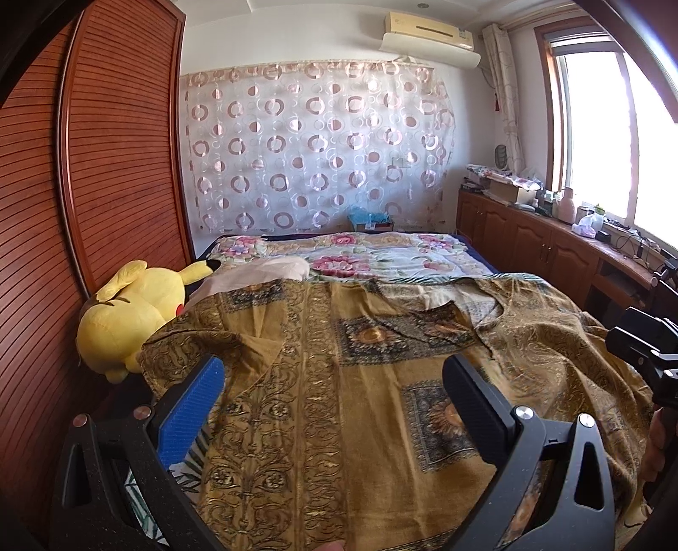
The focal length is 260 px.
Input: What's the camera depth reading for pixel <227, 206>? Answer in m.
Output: 1.97
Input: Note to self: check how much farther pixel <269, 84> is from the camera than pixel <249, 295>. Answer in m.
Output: 1.21
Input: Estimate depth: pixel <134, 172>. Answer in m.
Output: 0.69
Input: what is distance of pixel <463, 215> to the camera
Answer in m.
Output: 2.08
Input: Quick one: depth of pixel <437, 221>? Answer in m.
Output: 2.18
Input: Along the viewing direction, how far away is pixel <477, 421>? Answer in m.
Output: 0.07
